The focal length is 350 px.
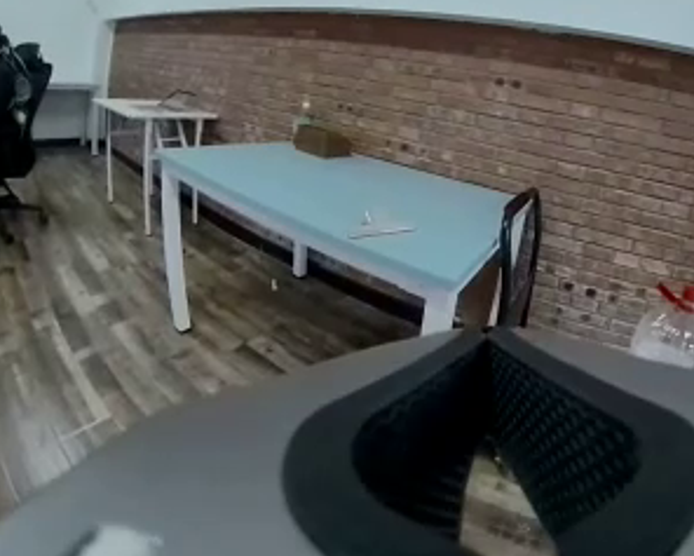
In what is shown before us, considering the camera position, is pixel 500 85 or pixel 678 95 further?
pixel 500 85

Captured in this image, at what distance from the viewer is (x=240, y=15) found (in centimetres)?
190.7

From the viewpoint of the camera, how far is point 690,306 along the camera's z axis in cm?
68.6

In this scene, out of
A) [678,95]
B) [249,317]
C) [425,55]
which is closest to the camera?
[678,95]

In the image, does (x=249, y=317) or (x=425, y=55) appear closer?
(x=425, y=55)

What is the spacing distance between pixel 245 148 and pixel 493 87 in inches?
41.21

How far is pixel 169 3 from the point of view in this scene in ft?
7.130

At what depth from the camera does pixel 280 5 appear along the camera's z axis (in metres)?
1.507

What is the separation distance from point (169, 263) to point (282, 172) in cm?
63.1

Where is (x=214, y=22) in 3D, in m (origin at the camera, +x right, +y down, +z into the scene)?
(-1.043, -1.613, 2.090)

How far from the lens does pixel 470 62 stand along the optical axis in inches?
45.06

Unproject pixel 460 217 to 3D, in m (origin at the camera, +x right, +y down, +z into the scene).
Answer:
(0.317, -0.165, 0.973)

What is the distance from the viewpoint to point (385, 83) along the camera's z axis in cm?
141.9

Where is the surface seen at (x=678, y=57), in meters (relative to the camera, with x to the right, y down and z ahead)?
(1.076, -0.678, 0.655)

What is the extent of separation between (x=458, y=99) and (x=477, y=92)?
8.7 cm

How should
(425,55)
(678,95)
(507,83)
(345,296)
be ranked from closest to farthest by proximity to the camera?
(678,95) → (507,83) → (425,55) → (345,296)

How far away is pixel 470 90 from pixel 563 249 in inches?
29.54

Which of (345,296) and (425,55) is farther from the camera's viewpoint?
(345,296)

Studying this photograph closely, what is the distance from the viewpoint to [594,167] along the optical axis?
1003mm

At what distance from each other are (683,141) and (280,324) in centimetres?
181.1

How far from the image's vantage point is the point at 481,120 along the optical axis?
120.6 cm

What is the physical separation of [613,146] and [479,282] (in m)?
0.785

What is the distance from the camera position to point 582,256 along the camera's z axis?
115.6cm
